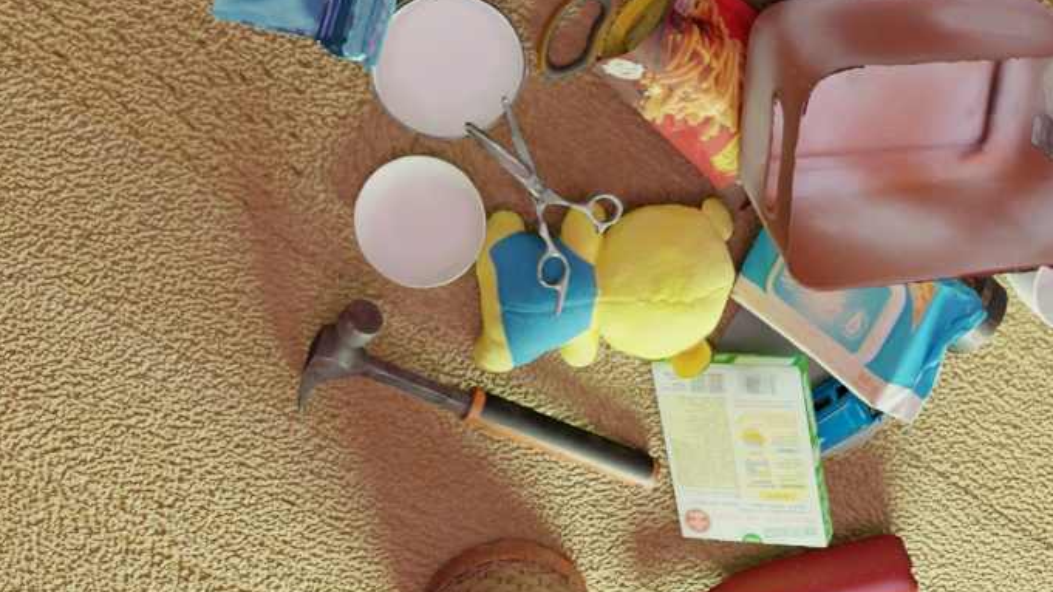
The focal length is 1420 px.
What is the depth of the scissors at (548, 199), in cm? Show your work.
Edges: (469, 121), (559, 313)
Actual span across the line of sight ≈ 16.0 cm
Span in the image = √((559 - 469)² + (313 - 121)²) = 212 px
Distance from the camera = focal length × actual span / span in the image = 1420 × 16.0 / 212 = 107.2 cm
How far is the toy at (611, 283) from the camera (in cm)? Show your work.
Edges: (477, 287), (735, 275)
Actual span across the line of sight ≈ 20.7 cm
Span in the image = √((735 - 477)² + (287 - 275)²) = 258 px
Distance from the camera = focal length × actual span / span in the image = 1420 × 20.7 / 258 = 113.9 cm
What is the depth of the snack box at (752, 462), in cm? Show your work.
Edges: (742, 354), (741, 543)
Actual span across the line of sight ≈ 15.8 cm
Span in the image = √((742 - 741)² + (543 - 354)²) = 189 px
Distance from the camera = focal length × actual span / span in the image = 1420 × 15.8 / 189 = 118.7 cm
